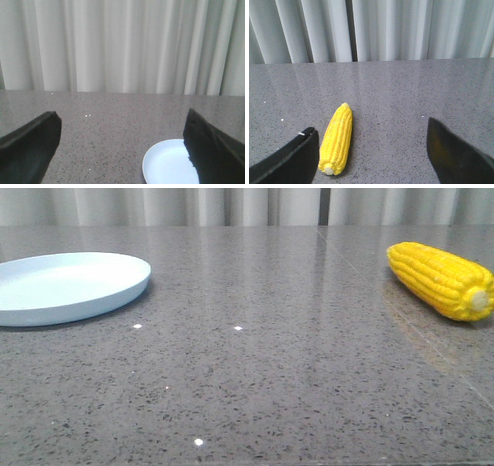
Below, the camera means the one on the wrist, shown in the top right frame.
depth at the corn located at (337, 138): 33.6cm
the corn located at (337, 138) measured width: 5.1cm
